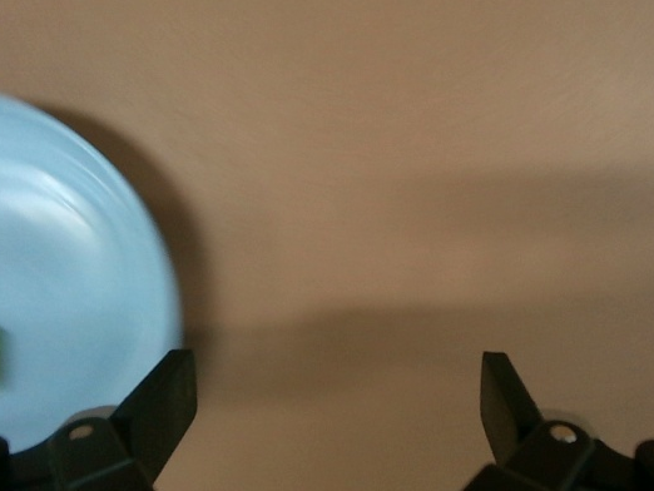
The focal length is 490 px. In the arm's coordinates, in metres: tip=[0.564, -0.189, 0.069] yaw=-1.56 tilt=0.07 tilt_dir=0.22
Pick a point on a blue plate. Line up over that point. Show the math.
Blue plate: pixel (70, 296)
Going straight down, the gripper lands at: (350, 318)
Gap right in the picture: about -0.137 m
Gap up in the picture: about 0.013 m
Picture right, in the arm's axes = (cos(yaw), sin(yaw)) = (cos(-1.56), sin(-1.56)) = (0.011, -1.000)
Picture up, in the arm's axes = (-sin(yaw), cos(yaw)) = (1.000, 0.011)
Move = gap right * picture right + gap up * picture up = -0.137 * (0.011, -1.000) + 0.013 * (1.000, 0.011) = (0.011, 0.137) m
Target = tip + move = (0.564, -0.189) + (0.011, 0.137) = (0.575, -0.052) m
Length of the move = sqrt(0.011^2 + 0.137^2) = 0.137 m
Lined up to begin with (within 0.02 m)? 0.137 >= 0.02, so no
